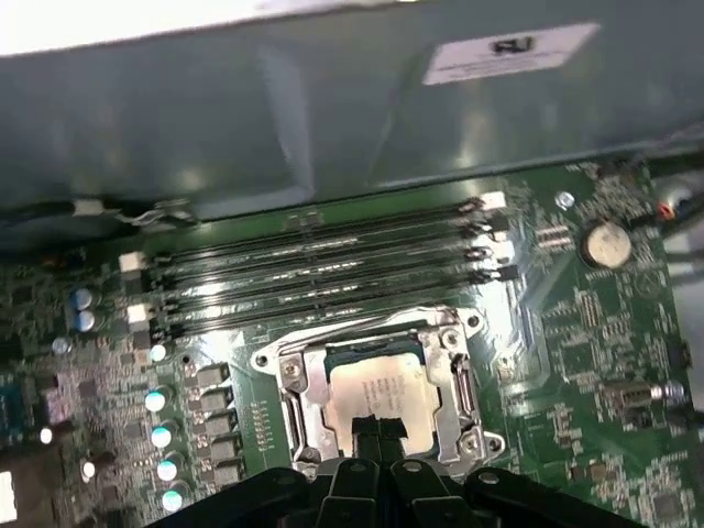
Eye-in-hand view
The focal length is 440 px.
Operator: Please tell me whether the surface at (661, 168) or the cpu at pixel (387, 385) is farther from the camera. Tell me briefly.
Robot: Farther: the surface at (661, 168)
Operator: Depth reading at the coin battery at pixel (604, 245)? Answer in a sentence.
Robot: The camera is 194 millimeters from the coin battery at pixel (604, 245).
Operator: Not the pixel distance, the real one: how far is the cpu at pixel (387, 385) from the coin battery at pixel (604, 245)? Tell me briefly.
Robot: roughly 116 millimeters
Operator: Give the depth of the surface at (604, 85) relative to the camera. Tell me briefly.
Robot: Maybe 112 millimeters.
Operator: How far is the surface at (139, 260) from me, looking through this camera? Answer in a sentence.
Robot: It's 172 millimeters away.
